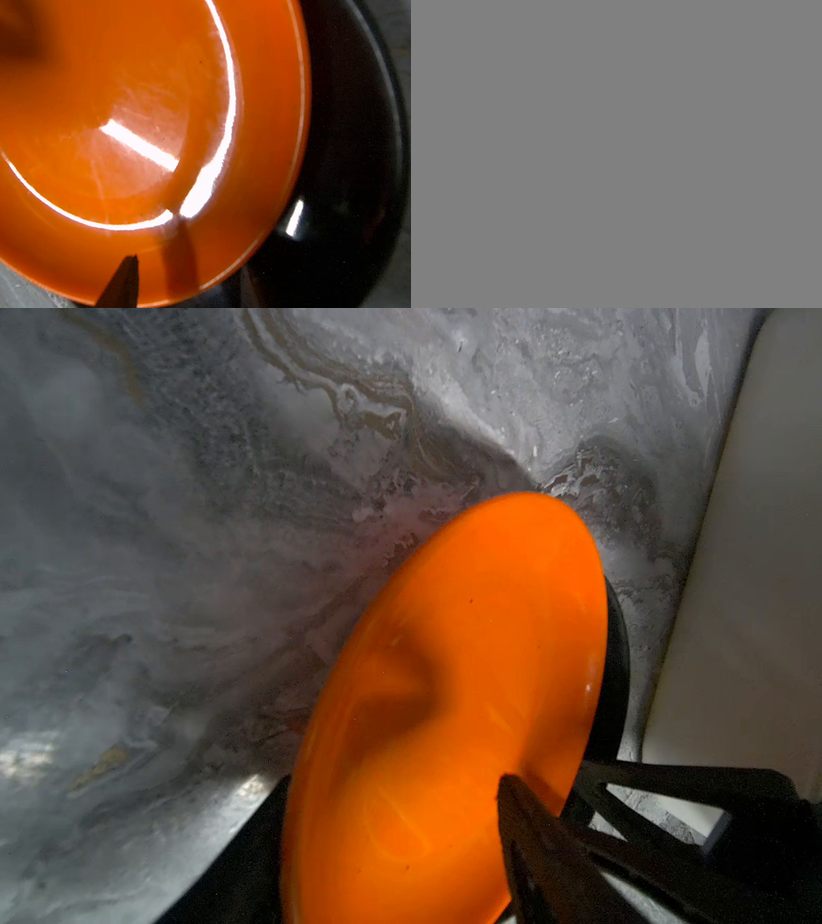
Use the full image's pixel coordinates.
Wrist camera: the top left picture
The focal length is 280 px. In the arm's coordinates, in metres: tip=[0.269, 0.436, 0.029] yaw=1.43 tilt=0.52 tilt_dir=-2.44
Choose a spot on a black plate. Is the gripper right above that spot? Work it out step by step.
Black plate: pixel (354, 131)
Going straight down, the gripper lands at: (184, 271)
Error right in the picture ≈ 0.050 m
Error up in the picture ≈ 0.046 m
Picture right, in the arm's axes = (cos(yaw), sin(yaw)) = (cos(1.43), sin(1.43)) = (0.140, 0.990)
Picture up, in the arm's axes = (-sin(yaw), cos(yaw)) = (-0.990, 0.140)
Move = error right * picture right + error up * picture up = 0.050 * (0.140, 0.990) + 0.046 * (-0.990, 0.140) = (-0.039, 0.056) m
Goal = tip + move = (0.269, 0.436) + (-0.039, 0.056) = (0.230, 0.492) m
Length of the move = sqrt((-0.039)^2 + 0.056^2) = 0.068 m
Lined up (within 0.02 m)? 0.068 >= 0.02, so no
